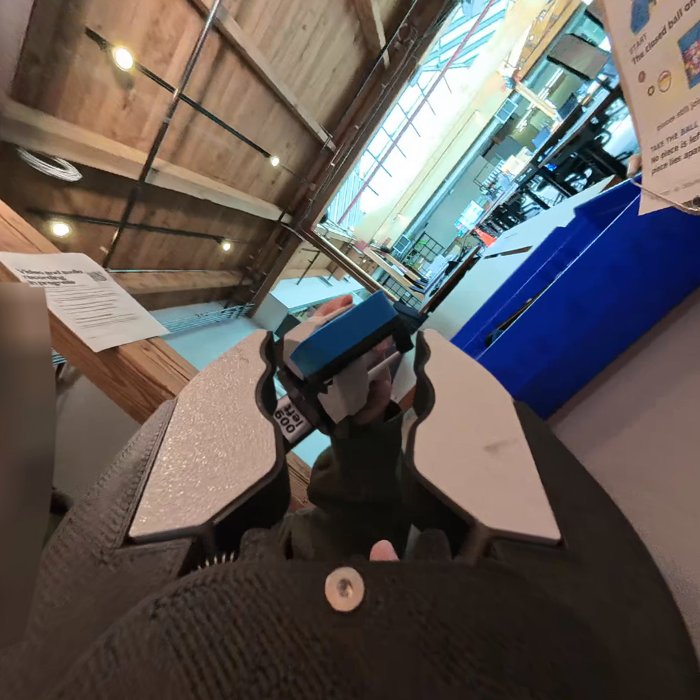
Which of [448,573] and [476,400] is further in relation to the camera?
[476,400]

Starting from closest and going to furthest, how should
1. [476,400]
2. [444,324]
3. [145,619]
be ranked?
[145,619] < [476,400] < [444,324]

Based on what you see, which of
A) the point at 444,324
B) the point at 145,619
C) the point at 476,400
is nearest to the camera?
the point at 145,619

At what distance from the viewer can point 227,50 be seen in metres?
2.883

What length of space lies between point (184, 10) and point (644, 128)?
3.418 meters

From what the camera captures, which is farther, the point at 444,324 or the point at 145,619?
the point at 444,324

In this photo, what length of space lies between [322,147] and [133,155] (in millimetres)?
2844

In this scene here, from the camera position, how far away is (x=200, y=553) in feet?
0.197

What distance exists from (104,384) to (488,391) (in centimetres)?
121.9

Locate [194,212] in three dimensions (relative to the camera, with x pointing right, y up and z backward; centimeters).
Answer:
(-179.6, 156.5, -388.0)

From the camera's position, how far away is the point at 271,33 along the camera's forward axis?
3141mm

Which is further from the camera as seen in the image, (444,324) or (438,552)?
(444,324)

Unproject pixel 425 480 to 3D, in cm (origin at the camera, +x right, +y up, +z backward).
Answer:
(1.6, -2.7, -7.0)

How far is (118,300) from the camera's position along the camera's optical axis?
114.5cm

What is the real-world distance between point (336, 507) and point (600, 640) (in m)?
0.372

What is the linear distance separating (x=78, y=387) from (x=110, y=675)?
13.761 feet

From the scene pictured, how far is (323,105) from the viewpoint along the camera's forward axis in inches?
177.42

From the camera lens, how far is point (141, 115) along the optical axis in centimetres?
265.6

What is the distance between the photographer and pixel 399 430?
1.178 feet

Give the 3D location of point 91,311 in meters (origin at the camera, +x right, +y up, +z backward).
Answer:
(-0.799, 0.114, -1.029)

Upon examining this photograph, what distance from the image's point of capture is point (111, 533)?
59 millimetres

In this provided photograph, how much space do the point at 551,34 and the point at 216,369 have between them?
23.574ft

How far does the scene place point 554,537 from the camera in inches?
2.38
